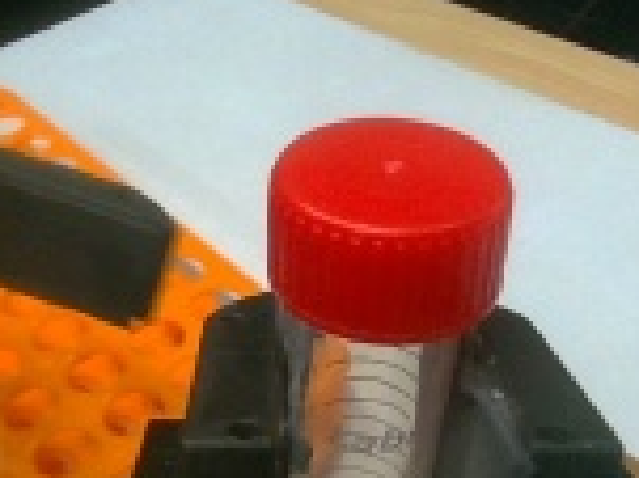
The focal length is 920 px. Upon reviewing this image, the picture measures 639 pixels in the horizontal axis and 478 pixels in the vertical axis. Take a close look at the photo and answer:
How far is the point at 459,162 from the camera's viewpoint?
71mm

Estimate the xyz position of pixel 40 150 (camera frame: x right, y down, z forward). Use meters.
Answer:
(-0.117, -0.037, 0.383)

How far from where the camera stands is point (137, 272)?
0.167 meters

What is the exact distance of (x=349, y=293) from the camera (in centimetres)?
6.7

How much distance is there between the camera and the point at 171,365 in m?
0.271

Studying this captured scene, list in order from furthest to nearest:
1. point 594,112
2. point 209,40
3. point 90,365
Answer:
point 209,40
point 594,112
point 90,365

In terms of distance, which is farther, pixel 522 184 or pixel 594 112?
pixel 594 112

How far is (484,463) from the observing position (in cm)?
7.6

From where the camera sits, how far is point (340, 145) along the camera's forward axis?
0.073 m

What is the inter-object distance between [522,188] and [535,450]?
0.363 meters

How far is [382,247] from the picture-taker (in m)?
0.065

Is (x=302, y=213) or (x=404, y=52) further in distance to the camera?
(x=404, y=52)

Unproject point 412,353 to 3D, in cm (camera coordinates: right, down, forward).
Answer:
(0.7, 0.9, 7.1)

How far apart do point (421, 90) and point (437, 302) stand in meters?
0.440

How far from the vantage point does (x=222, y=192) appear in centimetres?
43.0

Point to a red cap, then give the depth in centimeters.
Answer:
(391, 226), 6.6 centimeters

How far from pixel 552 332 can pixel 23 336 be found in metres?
0.190
